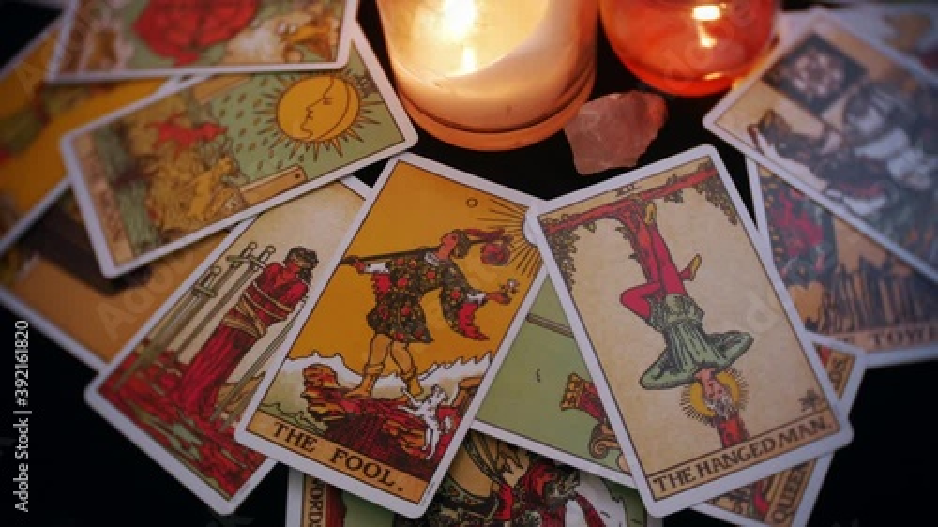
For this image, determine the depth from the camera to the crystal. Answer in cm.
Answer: 48.1
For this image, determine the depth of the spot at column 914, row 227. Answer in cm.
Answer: 47.7
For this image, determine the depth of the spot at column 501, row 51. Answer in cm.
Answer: 45.3
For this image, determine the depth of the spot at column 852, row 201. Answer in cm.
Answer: 47.9
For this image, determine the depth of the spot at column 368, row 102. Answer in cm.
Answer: 49.8
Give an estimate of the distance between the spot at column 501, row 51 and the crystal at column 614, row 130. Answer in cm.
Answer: 5.6
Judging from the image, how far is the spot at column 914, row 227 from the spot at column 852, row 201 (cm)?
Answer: 2.4
